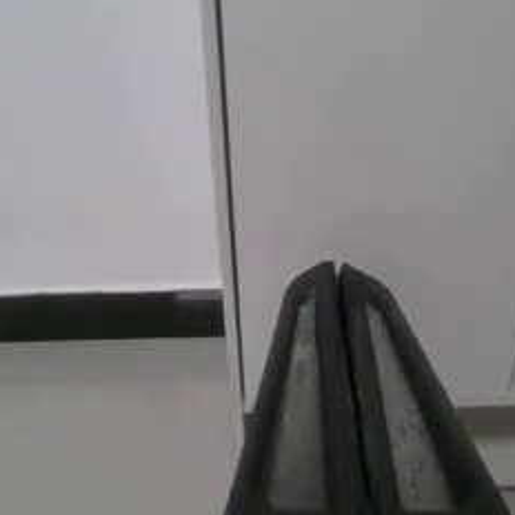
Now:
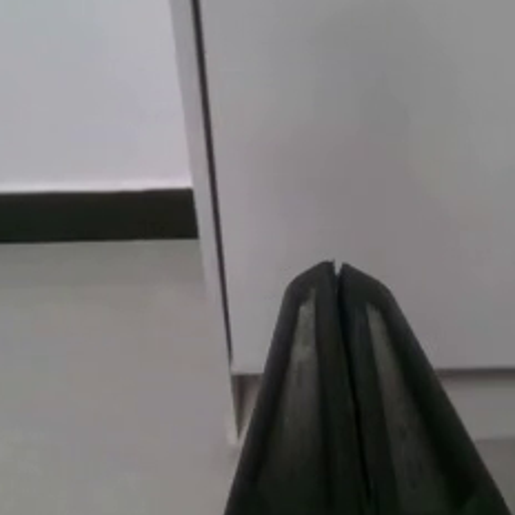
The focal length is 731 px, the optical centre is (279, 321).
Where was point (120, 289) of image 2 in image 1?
[147, 374]
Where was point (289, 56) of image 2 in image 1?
[287, 139]
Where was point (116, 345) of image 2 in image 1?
[143, 418]
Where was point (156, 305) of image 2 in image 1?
[177, 386]
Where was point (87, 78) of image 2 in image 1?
[129, 196]
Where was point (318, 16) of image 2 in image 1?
[306, 110]
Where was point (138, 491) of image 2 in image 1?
out of view
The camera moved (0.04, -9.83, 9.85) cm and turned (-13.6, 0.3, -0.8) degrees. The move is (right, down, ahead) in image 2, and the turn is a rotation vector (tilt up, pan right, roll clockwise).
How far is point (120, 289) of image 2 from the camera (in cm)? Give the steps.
Match in image 1: (147, 374)
Lens distortion: small
With the camera's turn undone = (147, 374) rotated by (13.6, -0.3, 0.8) degrees = (142, 197)
Shift in y = 197 - 289 = -92 px
Pixels from centre = 197 - 321 = -124 px
Depth = (focal length * move down - pixels from centre * move ahead) / shift = (731 * (-9.83) - (-124) * 9.85) / (-92) = (-7185.73 - (-1221.4)) / (-92) = -5964.33 / (-92) = 64.8 cm
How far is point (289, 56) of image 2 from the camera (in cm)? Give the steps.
Match in image 1: (287, 139)
Lens distortion: small
With the camera's turn undone = (287, 139) rotated by (13.6, -0.3, 0.8) degrees = (288, -61)
Shift in y = -61 - 56 = -117 px
Pixels from centre = -61 - 321 = -382 px
Depth = (focal length * move down - pixels from centre * move ahead) / shift = (731 * (-9.83) - (-382) * 9.85) / (-117) = (-7185.73 - (-3762.7)) / (-117) = -3423.03 / (-117) = 29.3 cm
